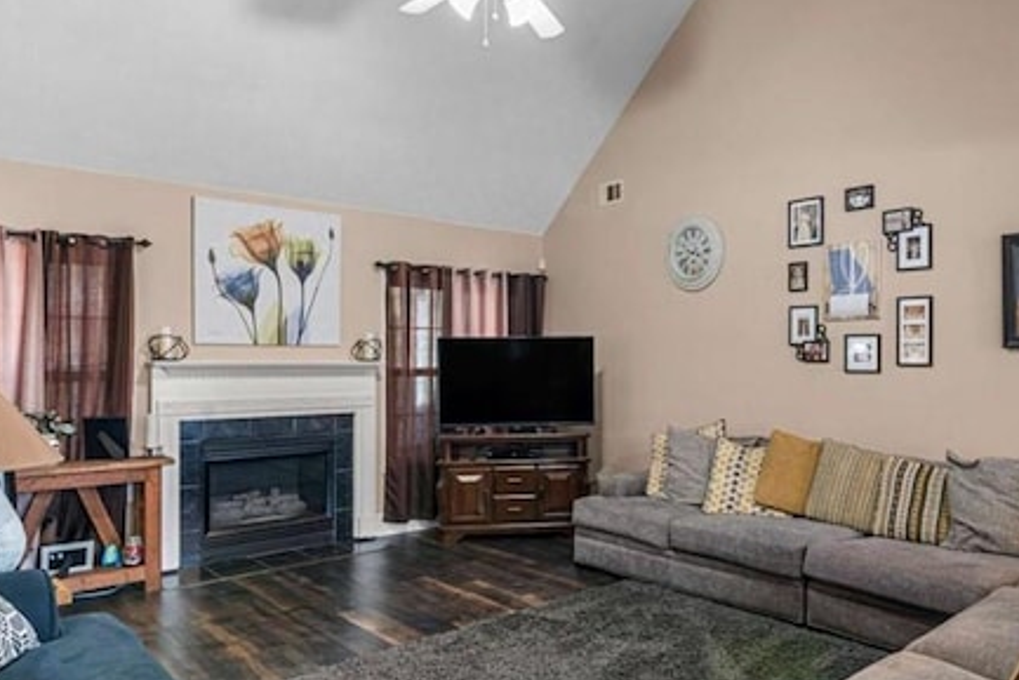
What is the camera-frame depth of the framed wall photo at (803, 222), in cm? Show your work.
Edges: (805, 197), (805, 248)
Actual size parallel to the image plane ~ 32.4 cm
Size in the image = 248 - 197 = 51 px
Focal length ~ 760 px
Distance from the camera = focal length * actual size / size in the image = 760 * 32.4 / 51 = 482.8 cm
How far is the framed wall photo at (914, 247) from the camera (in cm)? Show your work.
Edges: (917, 224), (917, 271)
Actual size parallel to the image plane ~ 26.7 cm
Size in the image = 271 - 224 = 47 px
Distance from the camera = focal length * actual size / size in the image = 760 * 26.7 / 47 = 431.7 cm
